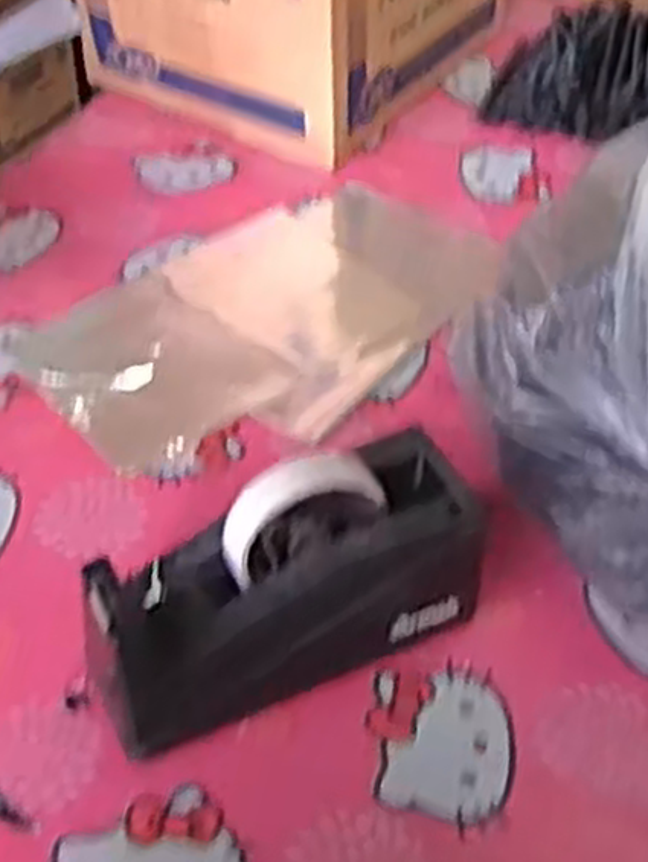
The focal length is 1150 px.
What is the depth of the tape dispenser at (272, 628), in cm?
58.5
